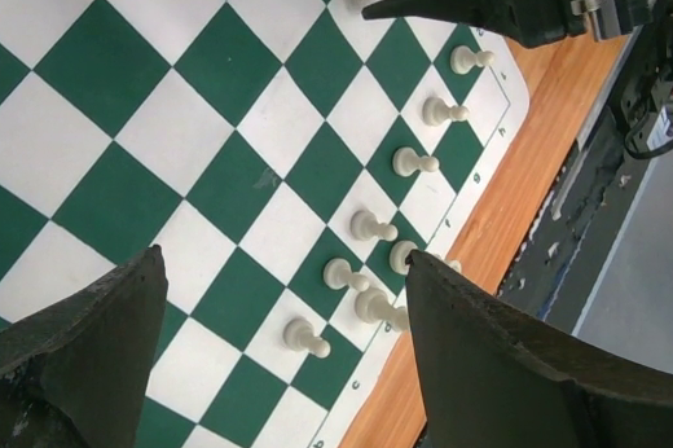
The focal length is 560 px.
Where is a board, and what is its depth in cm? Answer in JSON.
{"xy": [57, 77], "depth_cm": 19.5}
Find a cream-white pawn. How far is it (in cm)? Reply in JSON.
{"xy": [339, 277], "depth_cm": 28.2}
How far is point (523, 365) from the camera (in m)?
0.078
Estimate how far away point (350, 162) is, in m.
0.285
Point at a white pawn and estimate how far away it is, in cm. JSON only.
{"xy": [302, 339], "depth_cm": 27.1}
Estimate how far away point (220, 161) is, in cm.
23.9
